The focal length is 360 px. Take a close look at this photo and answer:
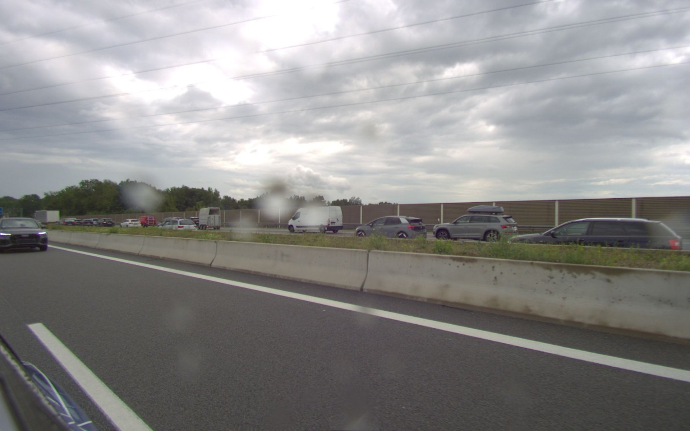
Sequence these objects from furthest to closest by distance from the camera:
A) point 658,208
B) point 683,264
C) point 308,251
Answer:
point 658,208 > point 308,251 > point 683,264

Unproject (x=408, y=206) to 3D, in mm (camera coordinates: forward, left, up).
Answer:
(38339, -7308, 791)

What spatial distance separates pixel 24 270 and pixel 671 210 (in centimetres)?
3616

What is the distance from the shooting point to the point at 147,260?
13703 millimetres

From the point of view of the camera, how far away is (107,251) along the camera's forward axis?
57.7 feet

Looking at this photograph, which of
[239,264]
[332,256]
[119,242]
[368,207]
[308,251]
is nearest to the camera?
[332,256]

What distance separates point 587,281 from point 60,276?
12.0 m

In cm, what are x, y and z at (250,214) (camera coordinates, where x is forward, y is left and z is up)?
(5674, 1407, -1)

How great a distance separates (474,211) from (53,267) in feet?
103

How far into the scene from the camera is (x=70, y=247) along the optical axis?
817 inches

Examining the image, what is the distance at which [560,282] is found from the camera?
504cm

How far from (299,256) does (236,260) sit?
2.63 meters

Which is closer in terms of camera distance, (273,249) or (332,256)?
(332,256)

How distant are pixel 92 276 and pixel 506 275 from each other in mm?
10278

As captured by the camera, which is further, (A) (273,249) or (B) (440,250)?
(A) (273,249)

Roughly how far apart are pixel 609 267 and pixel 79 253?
19945 millimetres

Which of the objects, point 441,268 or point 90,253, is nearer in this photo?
point 441,268

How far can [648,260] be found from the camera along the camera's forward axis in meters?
5.75

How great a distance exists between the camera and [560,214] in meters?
29.6

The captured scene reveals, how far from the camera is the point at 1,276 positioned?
32.6 ft

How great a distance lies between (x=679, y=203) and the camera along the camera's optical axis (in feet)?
82.5

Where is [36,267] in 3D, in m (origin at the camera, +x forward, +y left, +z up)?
(11.71, 9.92, -1.69)

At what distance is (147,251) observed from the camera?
1473 centimetres
